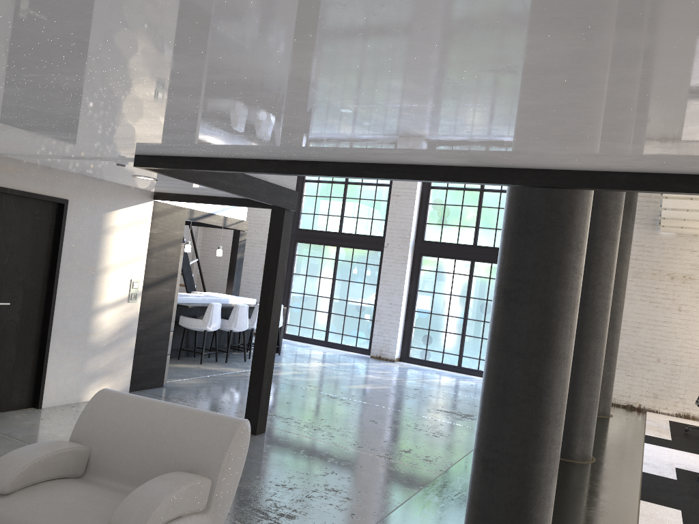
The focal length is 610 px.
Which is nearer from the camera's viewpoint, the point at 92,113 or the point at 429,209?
the point at 92,113

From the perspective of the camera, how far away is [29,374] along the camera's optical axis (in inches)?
225

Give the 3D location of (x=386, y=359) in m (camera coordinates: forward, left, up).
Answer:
(12.23, -0.74, -1.78)

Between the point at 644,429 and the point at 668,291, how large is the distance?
2.67m

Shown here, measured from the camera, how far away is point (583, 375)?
251 inches

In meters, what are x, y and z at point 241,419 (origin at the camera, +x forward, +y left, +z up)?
(3.36, 0.60, -0.83)

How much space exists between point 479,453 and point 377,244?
29.9ft

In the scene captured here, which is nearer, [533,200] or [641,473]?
[533,200]

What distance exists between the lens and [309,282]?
44.3ft

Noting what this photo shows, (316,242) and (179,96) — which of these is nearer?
(179,96)

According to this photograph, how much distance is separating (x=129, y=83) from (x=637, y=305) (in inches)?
387

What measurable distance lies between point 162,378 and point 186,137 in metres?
4.71

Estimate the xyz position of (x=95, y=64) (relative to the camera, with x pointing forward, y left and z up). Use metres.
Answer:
(2.14, 0.90, 0.73)

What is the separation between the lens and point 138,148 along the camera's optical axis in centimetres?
387

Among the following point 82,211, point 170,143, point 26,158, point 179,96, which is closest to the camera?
point 179,96

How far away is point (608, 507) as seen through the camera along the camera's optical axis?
5047 mm

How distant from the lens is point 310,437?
19.7 ft

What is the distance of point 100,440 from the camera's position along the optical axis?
3397 mm

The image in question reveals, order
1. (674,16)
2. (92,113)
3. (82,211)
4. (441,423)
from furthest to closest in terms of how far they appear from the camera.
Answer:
(441,423) → (82,211) → (92,113) → (674,16)

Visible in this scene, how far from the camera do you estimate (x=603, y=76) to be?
64.8 inches

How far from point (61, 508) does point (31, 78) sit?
1.91m

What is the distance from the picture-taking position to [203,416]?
11.1 ft

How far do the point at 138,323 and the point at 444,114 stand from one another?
5539mm
